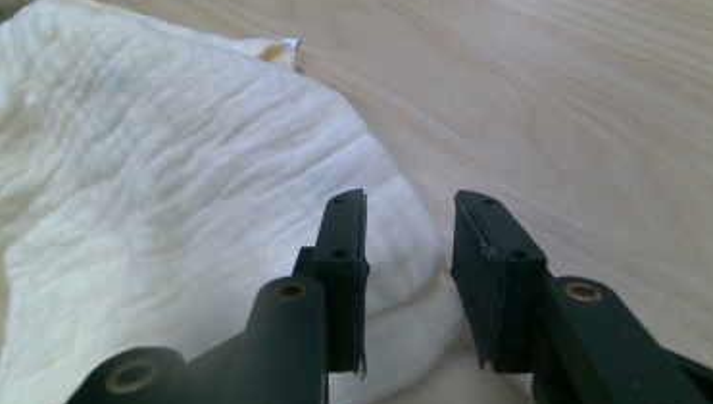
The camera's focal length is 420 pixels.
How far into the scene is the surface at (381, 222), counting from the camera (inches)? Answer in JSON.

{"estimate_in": 4.3}

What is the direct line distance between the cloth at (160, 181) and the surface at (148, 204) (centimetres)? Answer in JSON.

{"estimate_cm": 0.8}

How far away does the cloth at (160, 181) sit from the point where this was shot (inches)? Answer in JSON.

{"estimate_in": 5.6}

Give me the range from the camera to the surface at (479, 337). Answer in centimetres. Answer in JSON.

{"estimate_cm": 8.2}

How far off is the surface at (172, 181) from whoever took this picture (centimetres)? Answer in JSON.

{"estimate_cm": 14.1}

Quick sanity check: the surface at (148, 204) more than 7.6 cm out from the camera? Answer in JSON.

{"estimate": true}

